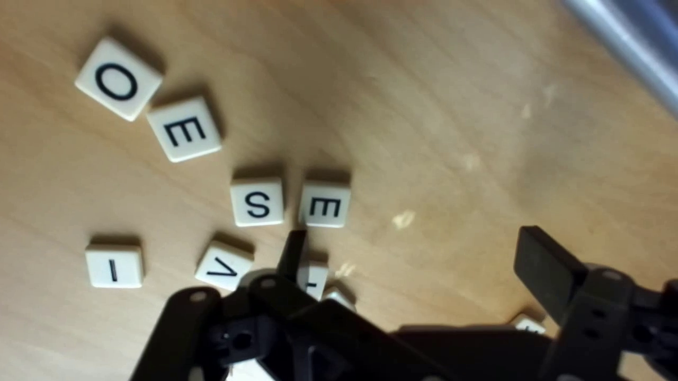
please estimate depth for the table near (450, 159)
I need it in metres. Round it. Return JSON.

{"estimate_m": 0.15}

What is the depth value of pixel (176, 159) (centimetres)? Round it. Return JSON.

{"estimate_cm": 13}

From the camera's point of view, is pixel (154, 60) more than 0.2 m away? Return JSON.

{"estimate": false}

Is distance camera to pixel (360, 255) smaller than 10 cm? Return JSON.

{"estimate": false}

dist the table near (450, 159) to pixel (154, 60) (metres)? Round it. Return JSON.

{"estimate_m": 0.11}

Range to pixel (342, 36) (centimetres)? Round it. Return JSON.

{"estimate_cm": 12}

